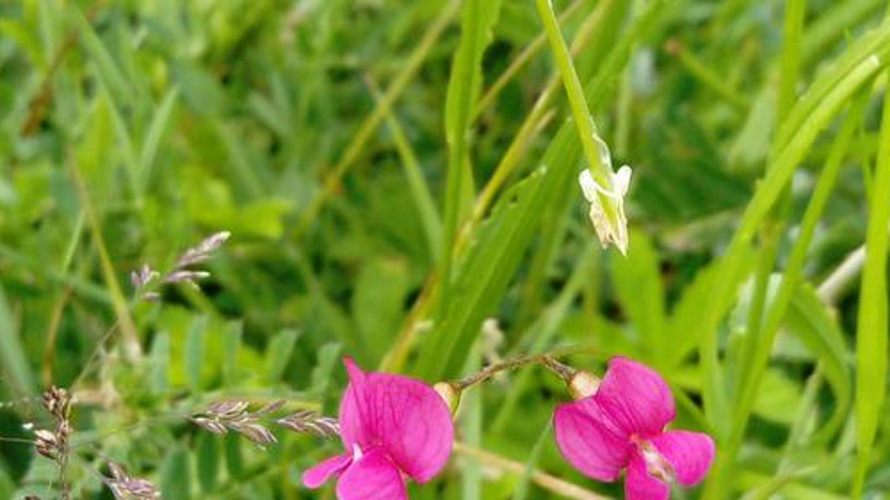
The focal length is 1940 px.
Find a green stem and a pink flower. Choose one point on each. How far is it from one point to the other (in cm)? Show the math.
Green stem: at (563, 61), depth: about 16.7 cm
Pink flower: at (632, 436), depth: about 18.9 cm
Gap across the image: about 3.5 cm
Depth gap = 18.9 - 16.7 = 2.2 cm
Straight-line distance = sqrt(gap across the image^2 + depth gap^2) = sqrt(3.5^2 + 2.2^2) = 4.1 cm
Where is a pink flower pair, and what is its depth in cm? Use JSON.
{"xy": [584, 438], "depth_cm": 18.9}
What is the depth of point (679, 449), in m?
0.187
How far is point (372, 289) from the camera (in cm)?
27.6
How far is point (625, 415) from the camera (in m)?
0.188
